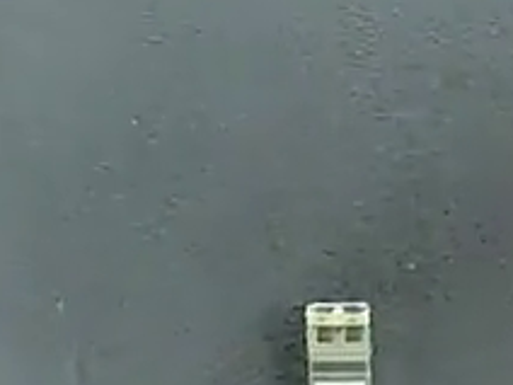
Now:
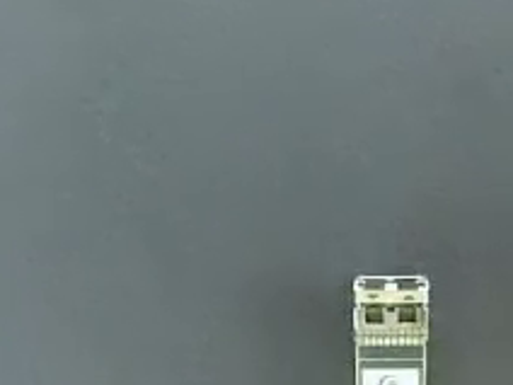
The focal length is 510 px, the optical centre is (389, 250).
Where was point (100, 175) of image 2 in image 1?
[96, 188]
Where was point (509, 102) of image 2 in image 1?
[473, 121]
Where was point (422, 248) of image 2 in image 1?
[392, 255]
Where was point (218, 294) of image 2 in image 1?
[205, 298]
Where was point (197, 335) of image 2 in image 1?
[184, 337]
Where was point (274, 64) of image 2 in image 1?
[258, 87]
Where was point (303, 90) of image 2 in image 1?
[284, 111]
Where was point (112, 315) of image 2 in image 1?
[105, 319]
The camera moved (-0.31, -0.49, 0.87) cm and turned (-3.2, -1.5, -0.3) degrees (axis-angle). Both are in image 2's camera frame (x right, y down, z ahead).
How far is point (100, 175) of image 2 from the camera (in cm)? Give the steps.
Same point in image 1: (96, 188)
Lens distortion: too large to triangulate
Depth ≈ 10.7 cm
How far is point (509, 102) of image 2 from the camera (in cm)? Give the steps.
Same point in image 1: (473, 121)
Lens distortion: too large to triangulate
Depth ≈ 10.9 cm
